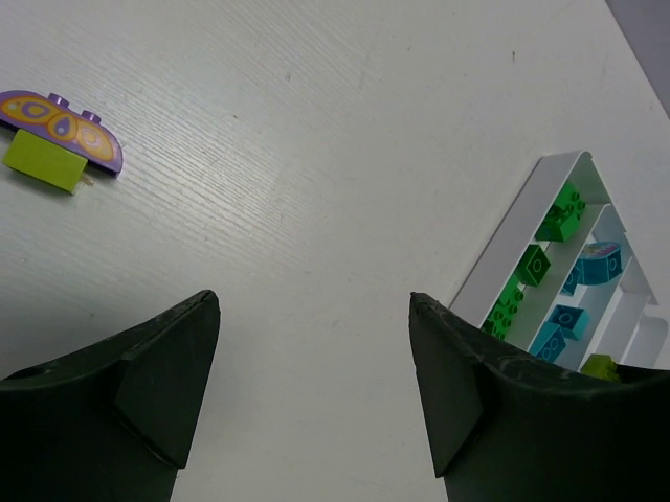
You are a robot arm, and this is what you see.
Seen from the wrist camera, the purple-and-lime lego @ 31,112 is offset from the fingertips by 13.9 centimeters left.
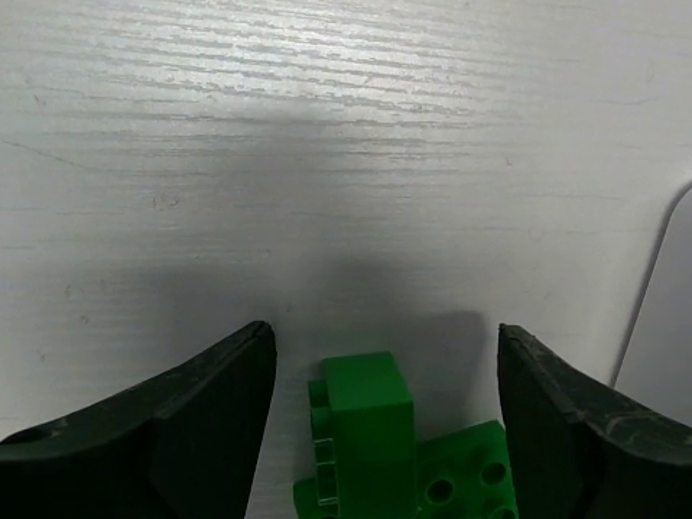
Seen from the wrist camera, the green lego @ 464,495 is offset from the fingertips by 2.3 centimeters right.
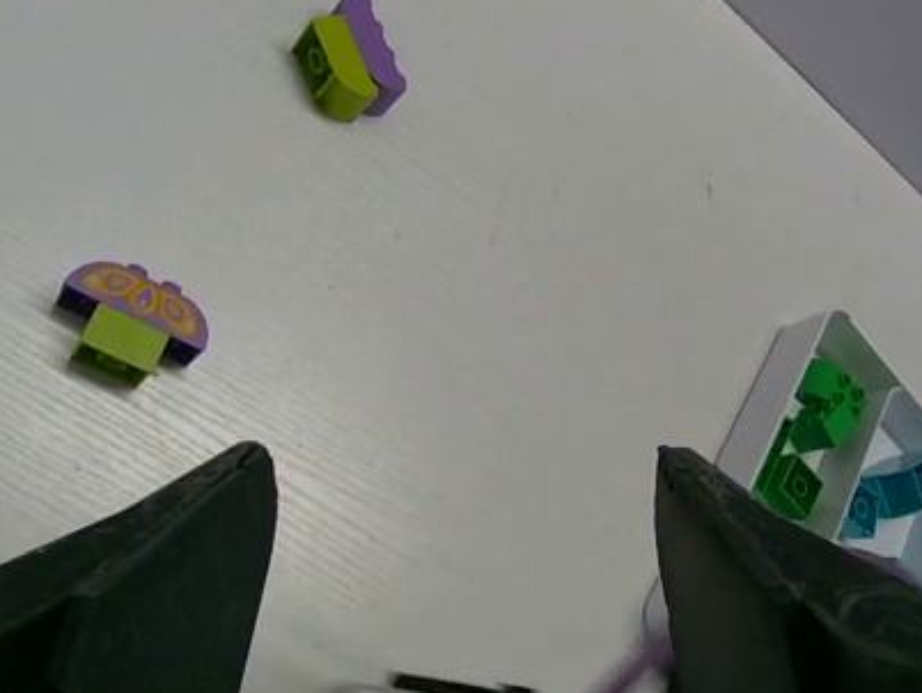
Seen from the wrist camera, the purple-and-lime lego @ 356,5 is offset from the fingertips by 7.0 centimeters left.
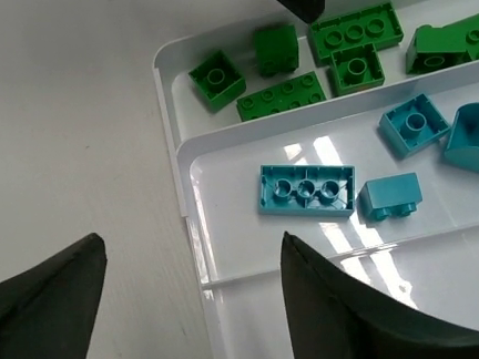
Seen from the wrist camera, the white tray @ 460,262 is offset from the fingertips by 17.3 centimeters right.
